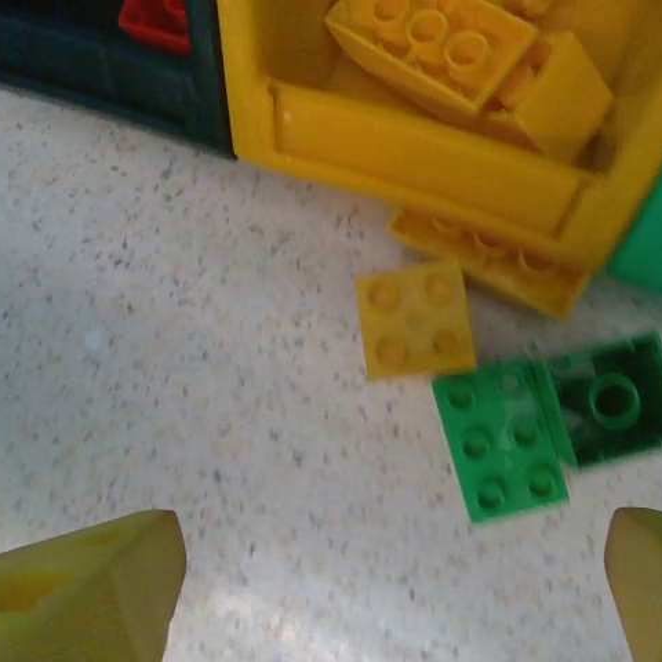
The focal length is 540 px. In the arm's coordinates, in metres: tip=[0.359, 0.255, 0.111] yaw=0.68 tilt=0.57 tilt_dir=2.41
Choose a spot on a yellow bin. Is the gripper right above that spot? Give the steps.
Yellow bin: at (425, 152)
Spot straight below the gripper: (421, 463)
Gap right in the picture ≈ 0.004 m
Gap up in the picture ≈ 0.093 m
Picture right, in the arm's axes = (cos(yaw), sin(yaw)) = (cos(0.68), sin(0.68)) = (0.778, 0.629)
Picture up, in the arm's axes = (-sin(yaw), cos(yaw)) = (-0.629, 0.778)
Move = gap right × picture right + gap up × picture up = 0.004 × (0.778, 0.629) + 0.093 × (-0.629, 0.778) = (-0.055, 0.075) m
Target = tip + move = (0.359, 0.255) + (-0.055, 0.075) = (0.304, 0.330) m
Distance to move = √((-0.055)² + 0.075²) = 0.093 m
Lined up (within 0.02 m)? 0.093 ≥ 0.02, so no
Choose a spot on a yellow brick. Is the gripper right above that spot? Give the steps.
Yellow brick: at (415, 320)
Spot straight below the gripper: (421, 463)
Gap right in the picture ≈ 0.001 m
Gap up in the picture ≈ 0.046 m
Picture right, in the arm's axes = (cos(yaw), sin(yaw)) = (cos(0.68), sin(0.68)) = (0.778, 0.629)
Picture up, in the arm's axes = (-sin(yaw), cos(yaw)) = (-0.629, 0.778)
Move = gap right × picture right + gap up × picture up = 0.001 × (0.778, 0.629) + 0.046 × (-0.629, 0.778) = (-0.028, 0.036) m
Target = tip + move = (0.359, 0.255) + (-0.028, 0.036) = (0.331, 0.291) m
Distance to move = √((-0.028)² + 0.036²) = 0.046 m
Lined up (within 0.02 m)? 0.046 ≥ 0.02, so no
